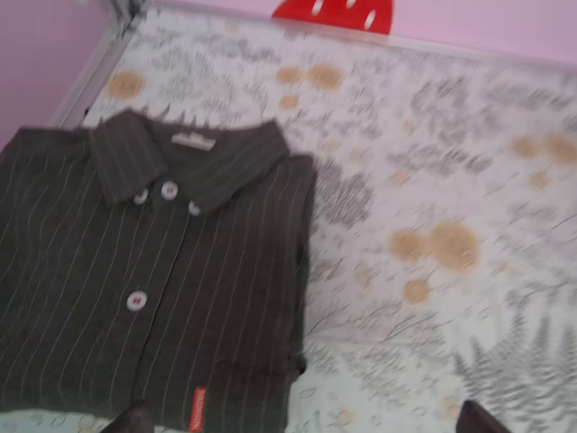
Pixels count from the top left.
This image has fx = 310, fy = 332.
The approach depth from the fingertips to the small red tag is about 0.059 m.
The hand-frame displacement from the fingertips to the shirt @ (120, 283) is 0.124 m to the left, 0.031 m down and 0.117 m forward.
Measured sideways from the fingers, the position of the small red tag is 0.062 m to the left.
